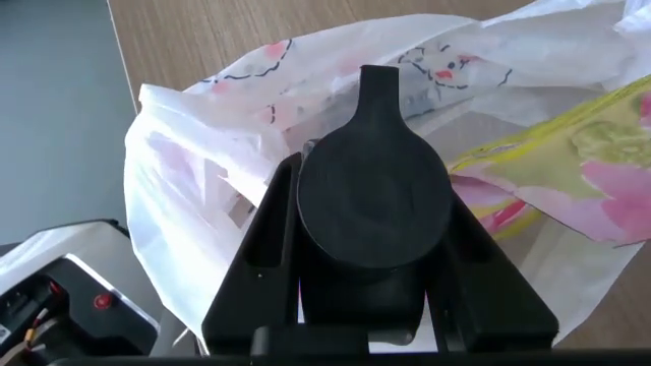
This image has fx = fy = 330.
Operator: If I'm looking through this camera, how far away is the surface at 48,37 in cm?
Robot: 95.8 centimeters.
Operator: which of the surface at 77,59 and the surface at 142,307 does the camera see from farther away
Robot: The surface at 77,59.
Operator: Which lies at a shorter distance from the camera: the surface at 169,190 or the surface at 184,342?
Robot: The surface at 169,190.
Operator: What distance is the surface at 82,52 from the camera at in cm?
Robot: 95.0 centimeters.
